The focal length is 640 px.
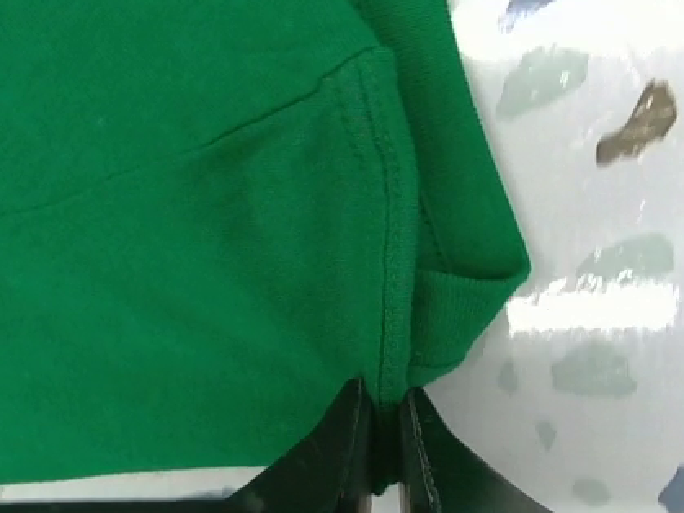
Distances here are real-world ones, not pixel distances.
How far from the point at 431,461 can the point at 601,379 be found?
0.069m

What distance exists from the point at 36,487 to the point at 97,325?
0.174 ft

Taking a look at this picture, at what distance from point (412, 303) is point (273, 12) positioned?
6.6cm

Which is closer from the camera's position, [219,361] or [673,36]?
[673,36]

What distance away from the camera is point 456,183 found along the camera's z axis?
0.449 ft

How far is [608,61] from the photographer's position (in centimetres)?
13.0

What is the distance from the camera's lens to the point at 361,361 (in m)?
0.144

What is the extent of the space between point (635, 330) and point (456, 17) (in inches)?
3.08

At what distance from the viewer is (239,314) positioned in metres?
0.149

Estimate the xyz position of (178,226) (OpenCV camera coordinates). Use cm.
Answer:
(-3.6, -0.6, 14.6)

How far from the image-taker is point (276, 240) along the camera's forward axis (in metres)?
0.144

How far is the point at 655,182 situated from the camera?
0.133m

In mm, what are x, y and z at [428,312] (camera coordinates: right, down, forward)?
(19, 13, 141)

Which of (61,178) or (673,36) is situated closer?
(673,36)

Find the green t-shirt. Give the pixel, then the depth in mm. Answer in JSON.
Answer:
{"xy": [102, 193], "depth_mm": 146}

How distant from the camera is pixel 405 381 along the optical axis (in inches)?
5.51

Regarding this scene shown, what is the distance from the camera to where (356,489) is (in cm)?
10.2
